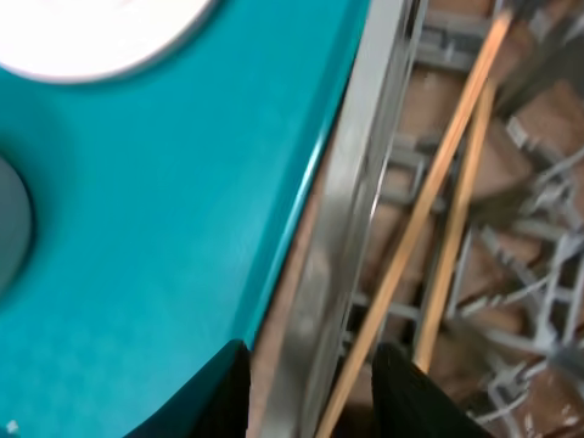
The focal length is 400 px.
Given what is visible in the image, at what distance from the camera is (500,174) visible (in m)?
0.189

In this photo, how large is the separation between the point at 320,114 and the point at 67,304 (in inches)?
7.08

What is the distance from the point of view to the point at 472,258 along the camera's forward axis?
189mm

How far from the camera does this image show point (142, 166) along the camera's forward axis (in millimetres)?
229

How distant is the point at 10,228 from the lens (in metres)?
0.211

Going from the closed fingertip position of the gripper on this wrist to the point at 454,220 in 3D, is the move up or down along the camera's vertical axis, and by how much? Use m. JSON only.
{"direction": "up", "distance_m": 0.034}

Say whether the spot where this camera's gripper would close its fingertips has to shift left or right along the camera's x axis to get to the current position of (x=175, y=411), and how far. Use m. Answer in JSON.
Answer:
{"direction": "left", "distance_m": 0.022}

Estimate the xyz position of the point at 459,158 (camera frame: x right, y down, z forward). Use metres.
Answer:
(0.082, -0.030, 0.190)

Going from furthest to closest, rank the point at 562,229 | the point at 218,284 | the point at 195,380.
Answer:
the point at 218,284
the point at 562,229
the point at 195,380

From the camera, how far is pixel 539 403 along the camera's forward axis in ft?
0.586

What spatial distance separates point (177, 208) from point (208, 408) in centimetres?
17.1

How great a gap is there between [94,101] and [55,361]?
0.153 m

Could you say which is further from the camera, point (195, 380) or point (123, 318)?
point (123, 318)

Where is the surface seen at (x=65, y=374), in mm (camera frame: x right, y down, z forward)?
(-129, 88, 229)

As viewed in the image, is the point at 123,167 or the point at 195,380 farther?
the point at 123,167

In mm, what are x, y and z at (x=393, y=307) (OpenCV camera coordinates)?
(50, 44, 193)

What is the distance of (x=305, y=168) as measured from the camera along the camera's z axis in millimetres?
204

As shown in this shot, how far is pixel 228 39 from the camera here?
0.224 meters

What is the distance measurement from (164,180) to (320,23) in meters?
0.123

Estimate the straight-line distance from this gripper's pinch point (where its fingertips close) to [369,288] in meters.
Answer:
0.110

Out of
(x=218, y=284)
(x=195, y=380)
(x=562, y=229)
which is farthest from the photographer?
(x=218, y=284)

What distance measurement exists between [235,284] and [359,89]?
13.4 centimetres

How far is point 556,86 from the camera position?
0.613ft

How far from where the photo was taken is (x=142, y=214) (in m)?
0.227

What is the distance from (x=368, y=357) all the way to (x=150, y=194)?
14.8 centimetres

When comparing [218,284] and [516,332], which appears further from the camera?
[218,284]

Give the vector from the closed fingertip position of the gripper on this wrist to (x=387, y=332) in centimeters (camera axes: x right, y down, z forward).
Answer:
(4.4, 2.2, 9.9)
